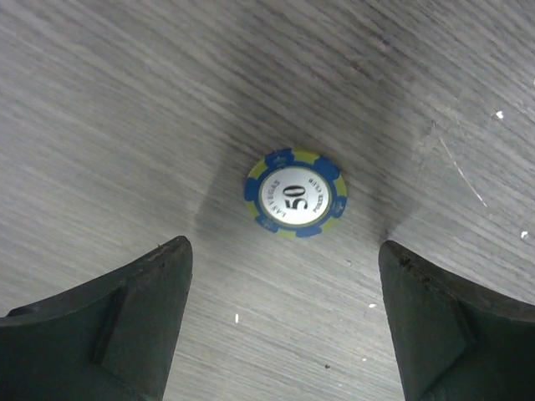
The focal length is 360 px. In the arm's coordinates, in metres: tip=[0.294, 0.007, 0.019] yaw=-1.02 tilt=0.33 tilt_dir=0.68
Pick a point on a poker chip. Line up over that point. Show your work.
Poker chip: at (296, 187)
Going straight down, the gripper lands at: (284, 238)
Offset right in the picture ≈ 0.005 m
Offset up in the picture ≈ 0.026 m
Picture right, in the arm's axes = (cos(yaw), sin(yaw)) = (cos(-1.02), sin(-1.02)) = (0.523, -0.852)
Picture up, in the arm's axes = (-sin(yaw), cos(yaw)) = (0.852, 0.523)
Move = offset right × picture right + offset up × picture up = 0.005 × (0.523, -0.852) + 0.026 × (0.852, 0.523) = (0.025, 0.009) m
New position = tip + move = (0.294, 0.007) + (0.025, 0.009) = (0.319, 0.016) m
Length of the move = √(0.025² + 0.009²) = 0.027 m
Already lined up (within 0.02 m)? 0.027 ≥ 0.02, so no
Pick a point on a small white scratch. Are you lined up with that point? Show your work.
Small white scratch: at (458, 166)
Going straight down, the gripper lands at: (284, 238)
Offset right in the picture ≈ 0.064 m
Offset up in the picture ≈ 0.036 m
Picture right, in the arm's axes = (cos(yaw), sin(yaw)) = (cos(-1.02), sin(-1.02)) = (0.523, -0.852)
Picture up, in the arm's axes = (-sin(yaw), cos(yaw)) = (0.852, 0.523)
Move = offset right × picture right + offset up × picture up = 0.064 × (0.523, -0.852) + 0.036 × (0.852, 0.523) = (0.064, -0.036) m
New position = tip + move = (0.294, 0.007) + (0.064, -0.036) = (0.358, -0.029) m
Length of the move = √(0.064² + (-0.036)²) = 0.073 m
Lined up (within 0.02 m)? 0.073 ≥ 0.02, so no
